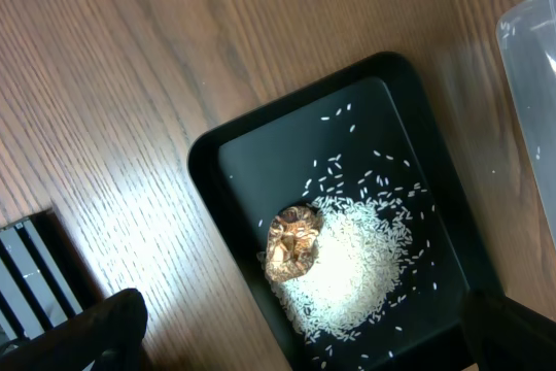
the black tray at 252,156 offset from gripper (L/R) (centimetres; use signs: + is right): -4
end effector to the black tray at 252,156 axial (centimetres): 20
